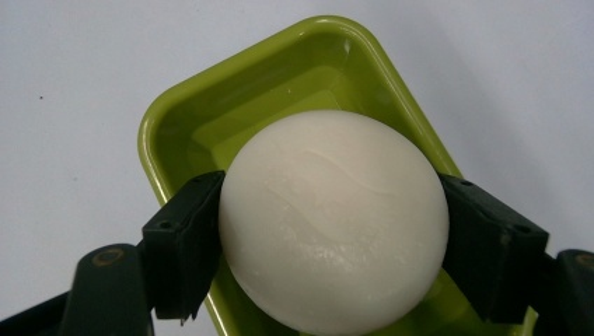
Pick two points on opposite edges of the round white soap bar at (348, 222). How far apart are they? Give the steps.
True size ≈ 5.6 cm
Endpoints: (220, 222), (447, 222)
Size in pixels = 447 - 220 = 227 px
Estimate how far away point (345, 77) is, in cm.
12.2
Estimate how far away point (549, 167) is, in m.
0.13
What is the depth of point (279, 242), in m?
0.07
